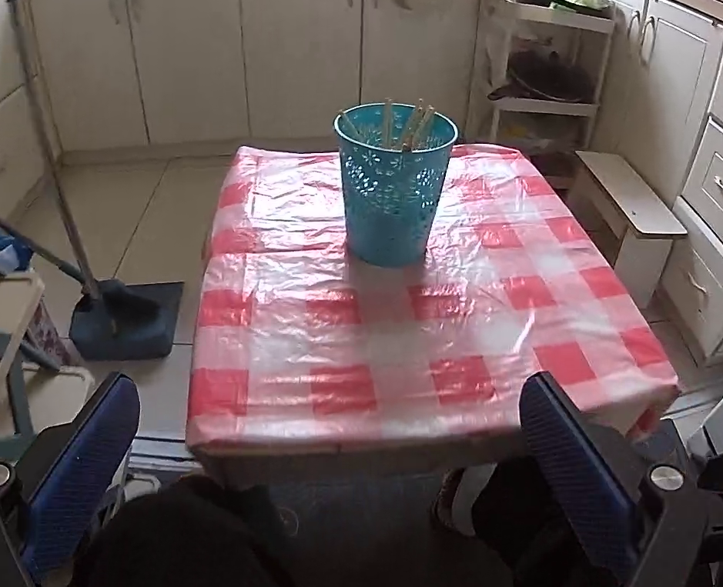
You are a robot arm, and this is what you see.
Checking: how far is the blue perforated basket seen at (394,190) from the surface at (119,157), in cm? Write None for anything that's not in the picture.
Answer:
142.9cm
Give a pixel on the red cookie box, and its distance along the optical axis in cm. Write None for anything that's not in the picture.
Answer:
None
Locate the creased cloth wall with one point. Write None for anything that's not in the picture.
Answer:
None
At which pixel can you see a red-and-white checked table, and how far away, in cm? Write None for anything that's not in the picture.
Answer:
(406,351), 46.9cm
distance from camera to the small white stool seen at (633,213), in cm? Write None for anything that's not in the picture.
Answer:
98.0cm
